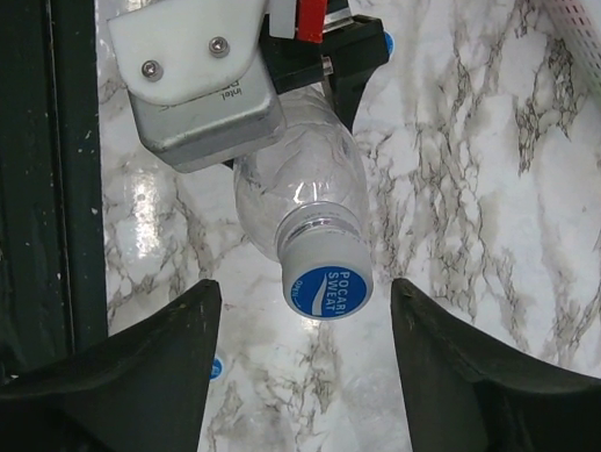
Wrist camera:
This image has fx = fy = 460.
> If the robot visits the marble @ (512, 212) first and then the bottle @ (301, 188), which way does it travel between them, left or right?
left
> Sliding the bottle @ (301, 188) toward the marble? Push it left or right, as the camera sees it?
right
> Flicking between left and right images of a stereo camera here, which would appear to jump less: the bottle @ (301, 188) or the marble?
the marble
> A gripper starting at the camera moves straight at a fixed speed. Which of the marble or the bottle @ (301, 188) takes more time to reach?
the marble
